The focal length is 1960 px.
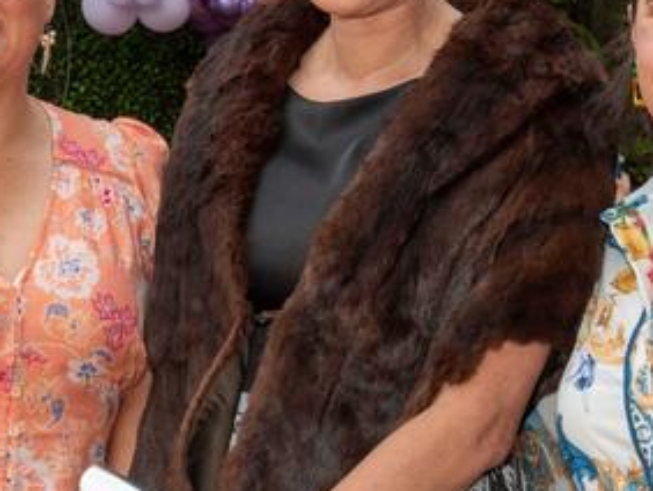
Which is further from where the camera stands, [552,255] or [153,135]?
[153,135]

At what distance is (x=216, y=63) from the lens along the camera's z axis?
2947 millimetres

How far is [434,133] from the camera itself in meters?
2.58

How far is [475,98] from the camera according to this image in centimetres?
258

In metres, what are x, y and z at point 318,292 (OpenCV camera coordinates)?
(-0.01, 0.06, 2.55)

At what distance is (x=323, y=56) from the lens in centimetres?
289

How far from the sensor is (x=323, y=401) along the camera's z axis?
254 cm

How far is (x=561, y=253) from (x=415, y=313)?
0.67 ft

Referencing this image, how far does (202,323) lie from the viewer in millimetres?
2698

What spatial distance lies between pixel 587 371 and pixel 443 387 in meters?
0.18

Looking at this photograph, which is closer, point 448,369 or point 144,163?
point 448,369

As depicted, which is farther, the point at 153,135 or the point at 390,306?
the point at 153,135

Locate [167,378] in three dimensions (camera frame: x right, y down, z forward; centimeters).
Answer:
(-22, 19, 274)

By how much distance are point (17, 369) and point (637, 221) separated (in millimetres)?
861

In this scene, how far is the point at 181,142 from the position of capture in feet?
9.47

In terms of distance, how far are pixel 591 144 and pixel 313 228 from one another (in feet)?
1.31

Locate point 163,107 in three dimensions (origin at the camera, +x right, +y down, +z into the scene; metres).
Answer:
(-0.77, -0.65, 9.24)

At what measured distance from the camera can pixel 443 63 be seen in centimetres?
263

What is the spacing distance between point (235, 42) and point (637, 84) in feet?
2.35

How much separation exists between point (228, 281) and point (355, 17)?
42 cm

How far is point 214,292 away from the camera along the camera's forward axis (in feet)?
8.86
